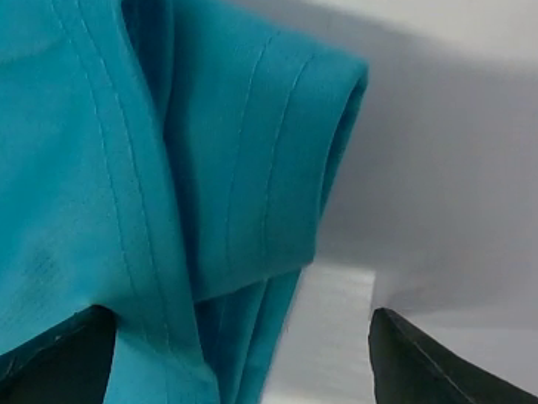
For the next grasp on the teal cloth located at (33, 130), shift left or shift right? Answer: left
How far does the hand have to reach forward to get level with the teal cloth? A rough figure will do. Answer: 23mm
